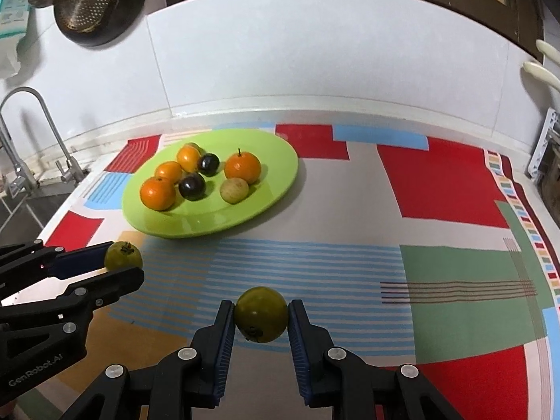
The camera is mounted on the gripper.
direction to move the green plate at pixel [205, 216] to reach the faucet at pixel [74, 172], left or right: left
If the faucet were picked up and set down at the yellow-green fruit at pixel [260, 313], it would have traveled across the image to the right.
The yellow-green fruit at pixel [260, 313] is the target; the vertical direction the faucet needs to travel in the image is down.
Pushing the green plate at pixel [205, 216] to the yellow-green fruit at pixel [260, 313] moves it, in depth from the camera, closer
The way the green plate at pixel [205, 216] must go, vertically in the frame, to land at the yellow-green fruit at pixel [260, 313] is down.
the depth move for the green plate at pixel [205, 216] to reach the faucet, relative to the camera, is farther
